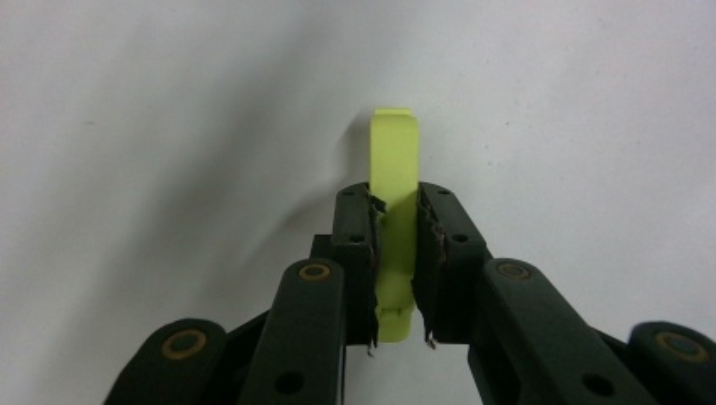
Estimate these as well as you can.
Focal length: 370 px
does the surface at <237, 248> sit further than 300 millimetres away from the lens

No.

i need the depth for the surface at <206, 252>
Report lengths in mm. No need to be exact. Answer in a sentence.

The depth of the surface at <206, 252> is 117 millimetres.

What distance is the surface at <105, 242> from the camera at (mm)? No need to be exact. Answer in a sentence.

The photo places the surface at <105, 242> at a depth of 117 millimetres.

camera to the surface at <485, 102> distance pls
Report lengths in mm. No need to be exact. Answer in a sentence.

The distance between the lens and the surface at <485, 102> is 114 millimetres.

